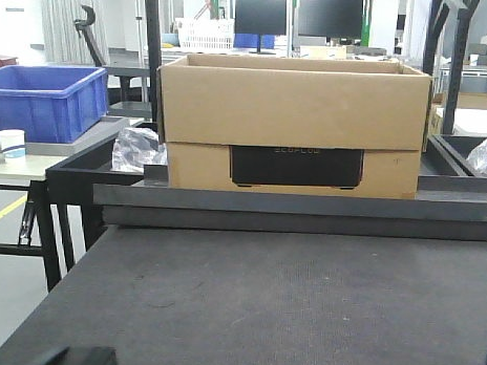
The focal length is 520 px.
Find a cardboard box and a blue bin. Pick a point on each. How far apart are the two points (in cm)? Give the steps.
Cardboard box: pixel (257, 125), depth ≈ 90.4 cm
Blue bin: pixel (51, 102), depth ≈ 144.8 cm
Gap in the image plane ≈ 63.3 cm
Depth gap = 144.8 - 90.4 = 54.4 cm
Distance = √(gap in the image plane² + depth gap²) = √(63.3² + 54.4²) = 83.5 cm
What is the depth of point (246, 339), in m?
0.661
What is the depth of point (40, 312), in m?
0.708
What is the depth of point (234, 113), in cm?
89.4
